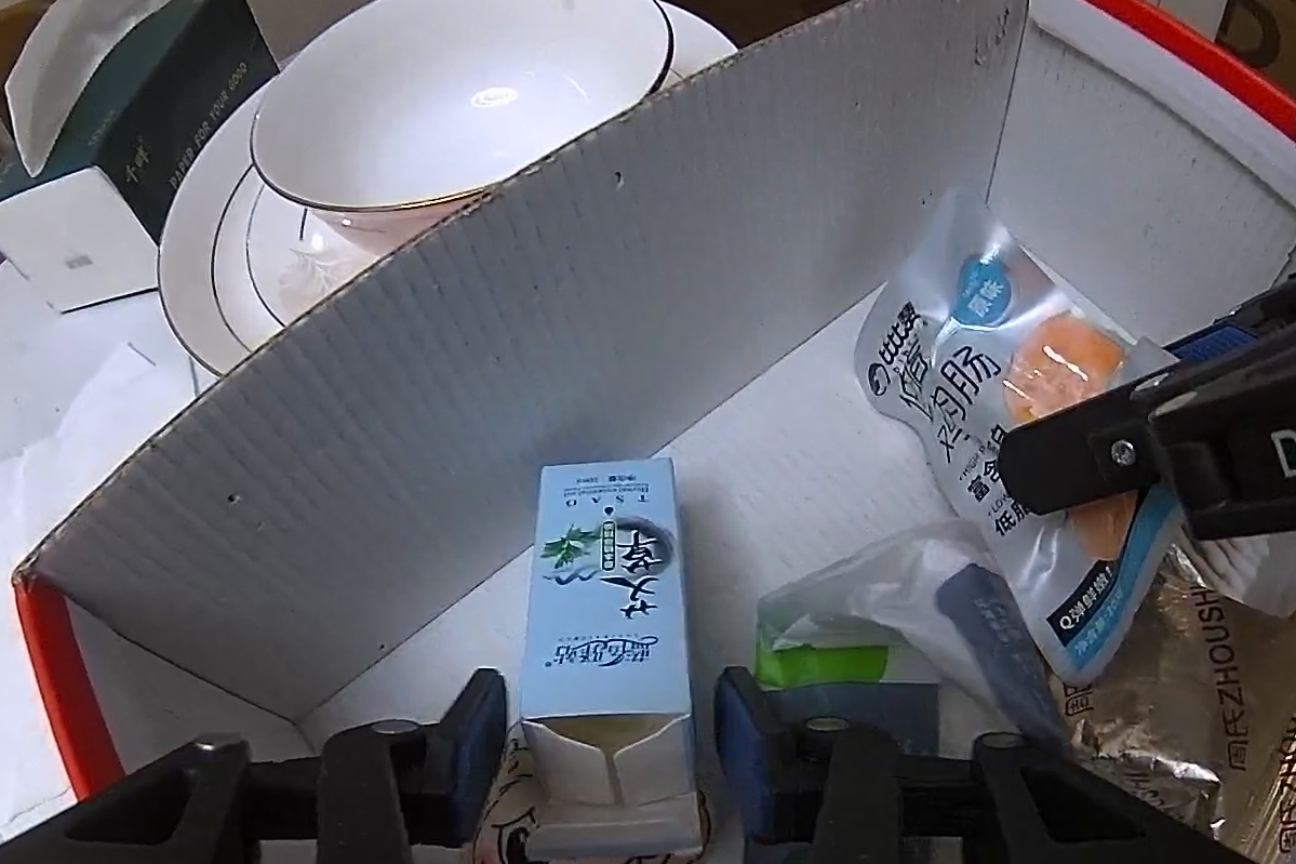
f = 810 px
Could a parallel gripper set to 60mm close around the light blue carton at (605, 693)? Yes.
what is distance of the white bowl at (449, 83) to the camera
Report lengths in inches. About 8.5in.
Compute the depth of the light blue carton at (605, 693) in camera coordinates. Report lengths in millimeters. About 136mm.
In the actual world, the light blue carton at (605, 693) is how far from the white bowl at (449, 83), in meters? About 0.182m.
